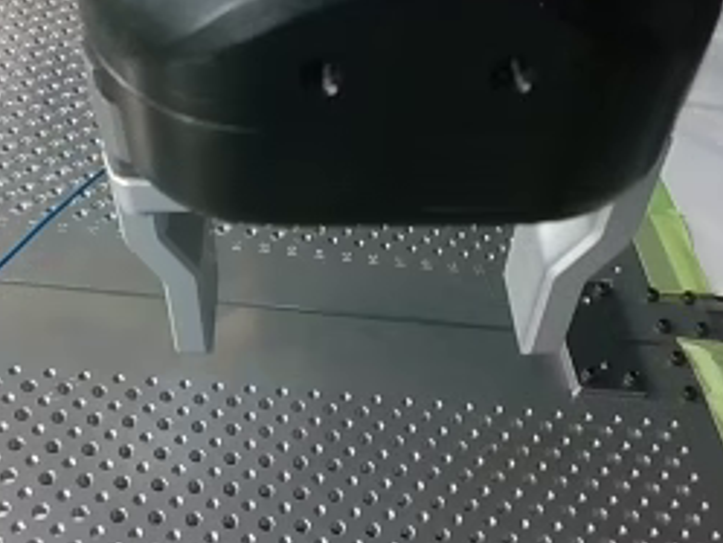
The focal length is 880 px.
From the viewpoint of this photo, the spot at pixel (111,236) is 59.8 cm away.
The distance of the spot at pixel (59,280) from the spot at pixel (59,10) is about 32.1 cm.
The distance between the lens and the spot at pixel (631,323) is 64.9 cm.
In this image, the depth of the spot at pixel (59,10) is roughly 76.8 cm.
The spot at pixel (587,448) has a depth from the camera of 56.3 cm.
